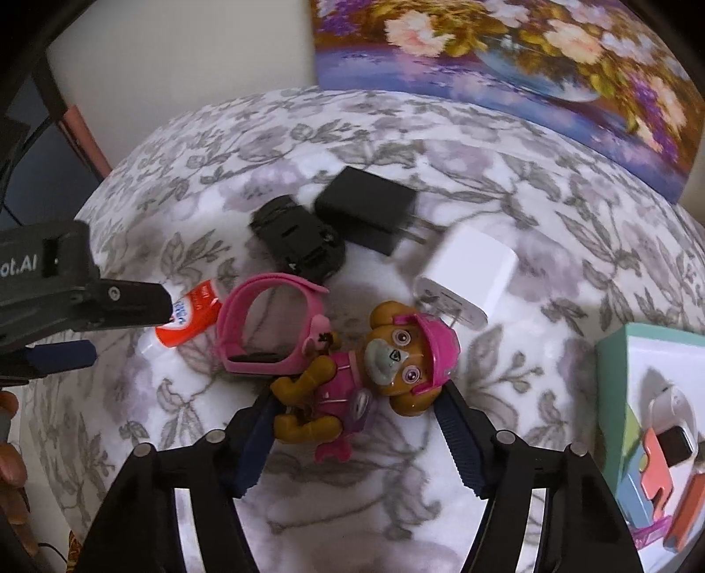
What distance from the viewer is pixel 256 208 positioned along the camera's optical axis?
194 millimetres

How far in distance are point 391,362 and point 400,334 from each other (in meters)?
0.011

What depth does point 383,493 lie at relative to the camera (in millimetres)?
104

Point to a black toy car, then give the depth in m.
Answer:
[300, 239], 0.137 m

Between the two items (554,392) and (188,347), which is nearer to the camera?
(554,392)

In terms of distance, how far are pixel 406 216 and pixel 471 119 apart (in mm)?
210

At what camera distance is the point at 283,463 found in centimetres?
11.4

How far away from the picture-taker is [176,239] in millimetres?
195

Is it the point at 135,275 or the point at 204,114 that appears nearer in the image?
the point at 135,275

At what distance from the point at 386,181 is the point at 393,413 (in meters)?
0.129

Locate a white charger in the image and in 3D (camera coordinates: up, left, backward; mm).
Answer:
(467, 275), at (16, -52, -118)

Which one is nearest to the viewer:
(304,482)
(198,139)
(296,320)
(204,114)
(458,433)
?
(458,433)

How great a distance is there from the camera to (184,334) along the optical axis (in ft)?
0.456

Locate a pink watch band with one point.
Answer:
(269,325)

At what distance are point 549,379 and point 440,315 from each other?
72 mm

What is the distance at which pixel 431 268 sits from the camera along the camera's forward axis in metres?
0.122

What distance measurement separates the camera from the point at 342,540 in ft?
0.308

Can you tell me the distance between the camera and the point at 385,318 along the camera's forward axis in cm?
10.6

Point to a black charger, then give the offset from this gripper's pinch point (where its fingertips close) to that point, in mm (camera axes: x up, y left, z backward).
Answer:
[368, 209], offset (92, -5, -13)

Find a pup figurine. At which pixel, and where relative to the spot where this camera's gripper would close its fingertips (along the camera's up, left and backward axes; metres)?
(366,375), offset (0.013, -0.002, 0.032)

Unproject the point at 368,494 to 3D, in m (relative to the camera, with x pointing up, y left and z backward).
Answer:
(-0.085, -0.005, -0.104)

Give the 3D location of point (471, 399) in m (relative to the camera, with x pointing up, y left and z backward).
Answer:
(-0.043, -0.055, -0.118)

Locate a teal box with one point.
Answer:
(617, 397)
